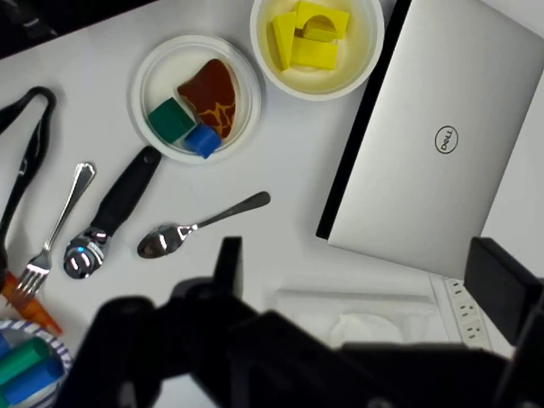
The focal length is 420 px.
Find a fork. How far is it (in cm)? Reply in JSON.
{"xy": [37, 271], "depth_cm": 50.1}
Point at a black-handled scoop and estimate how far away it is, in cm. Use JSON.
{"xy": [87, 248], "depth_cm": 49.3}
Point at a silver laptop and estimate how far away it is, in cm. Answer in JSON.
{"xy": [455, 80], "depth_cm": 51.4}
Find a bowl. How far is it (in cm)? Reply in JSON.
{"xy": [311, 84], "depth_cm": 50.2}
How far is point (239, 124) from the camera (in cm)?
51.2
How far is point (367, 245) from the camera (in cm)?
52.7
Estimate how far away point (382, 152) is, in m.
0.51
